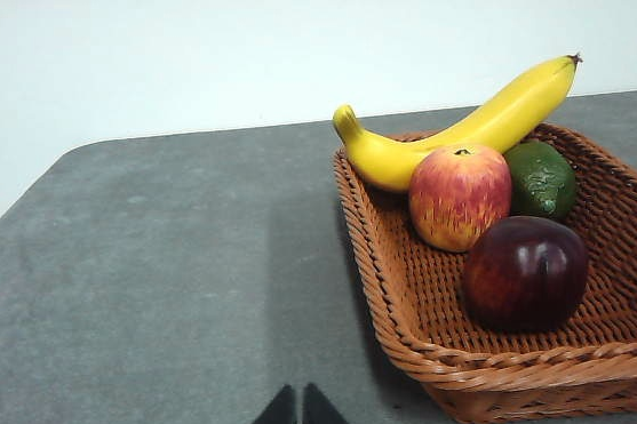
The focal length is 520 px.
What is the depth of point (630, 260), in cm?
32.3
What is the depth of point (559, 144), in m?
0.416
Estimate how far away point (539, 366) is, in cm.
20.5
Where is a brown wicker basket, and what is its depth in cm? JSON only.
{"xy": [592, 366], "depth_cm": 20.4}
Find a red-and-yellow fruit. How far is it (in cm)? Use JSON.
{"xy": [460, 188], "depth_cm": 34.0}
